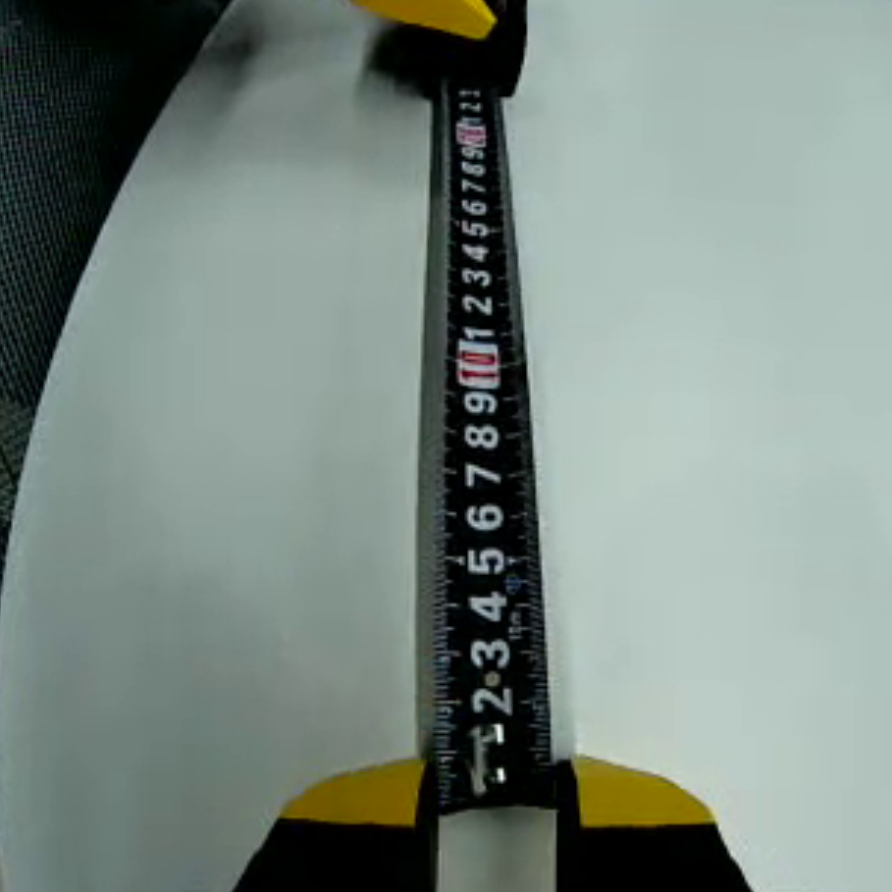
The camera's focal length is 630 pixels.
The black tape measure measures 2.1 centimetres across.
